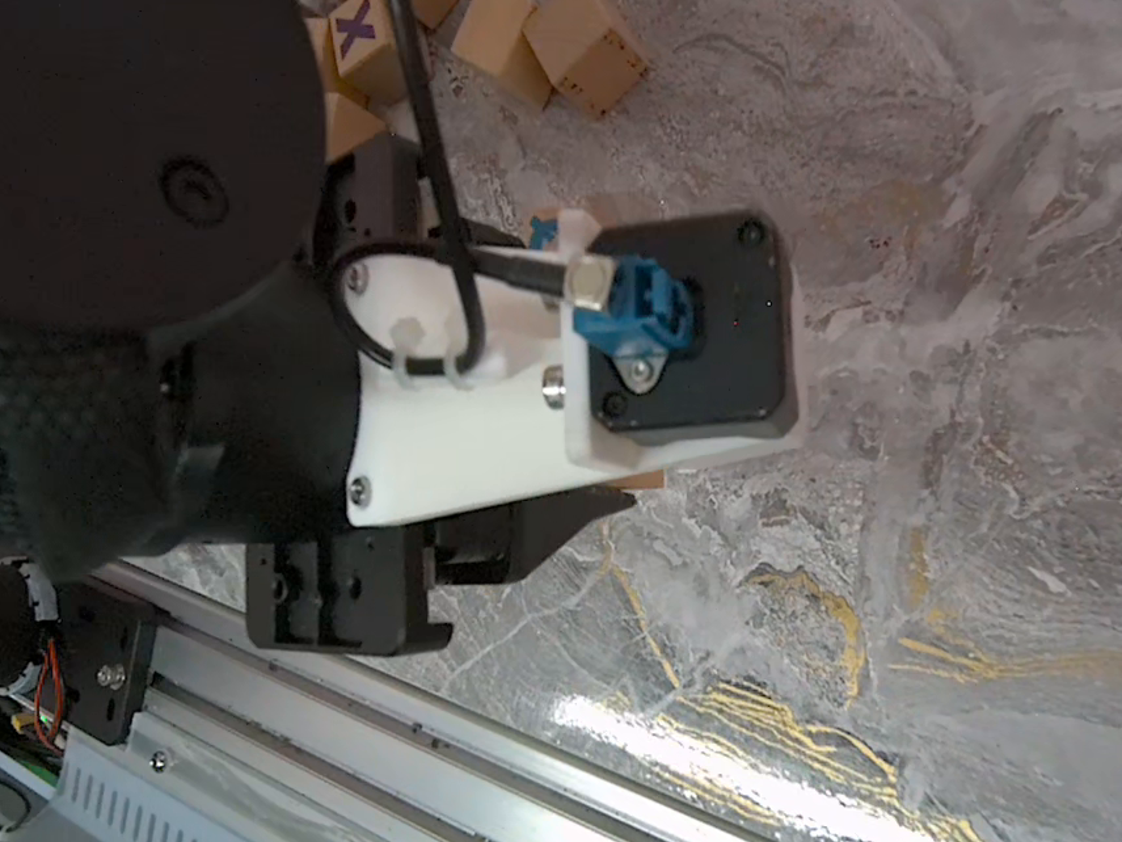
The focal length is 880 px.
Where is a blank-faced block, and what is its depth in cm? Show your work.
Position in the image: (577, 33)
Edge pixels: (550, 77), (621, 15)
Size in the image = √((621 - 550)² + (77 - 15)²) = 94 px
Physical size ≈ 3.2 cm
Distance = focal length · physical size / size in the image = 880 · 3.2 / 94 = 30.0 cm
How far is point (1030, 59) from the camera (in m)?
0.278
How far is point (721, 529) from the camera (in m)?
0.316
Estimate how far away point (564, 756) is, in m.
0.340
